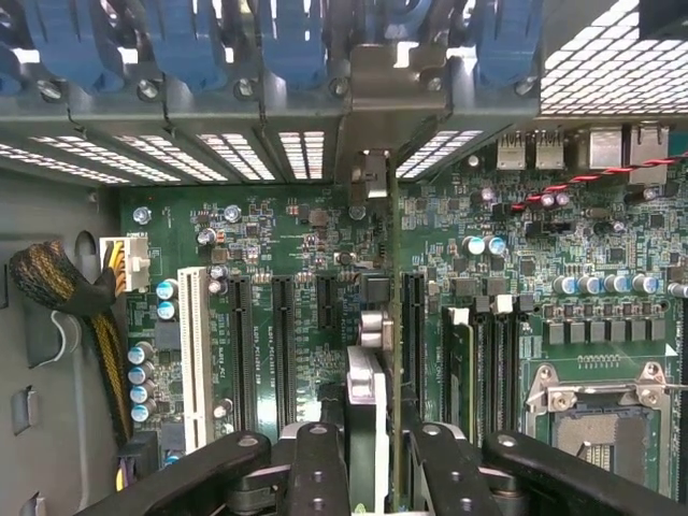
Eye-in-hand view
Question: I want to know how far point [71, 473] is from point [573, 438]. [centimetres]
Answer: 22.8

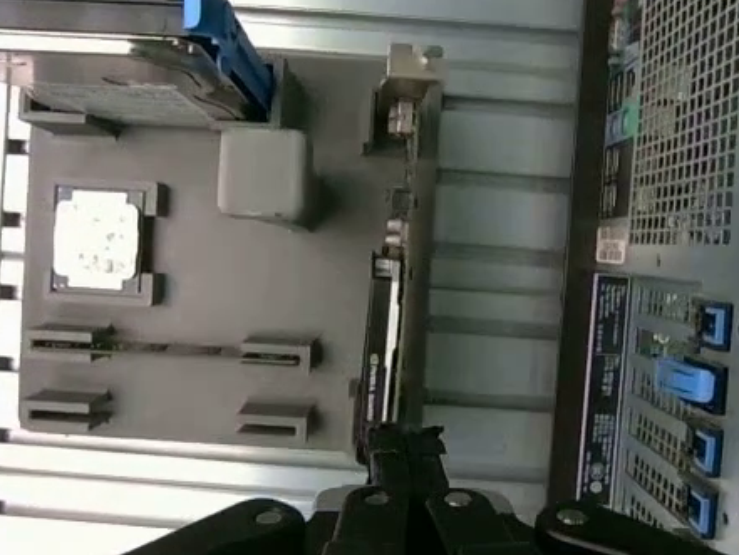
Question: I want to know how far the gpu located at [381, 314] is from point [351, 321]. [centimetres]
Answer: 7.9

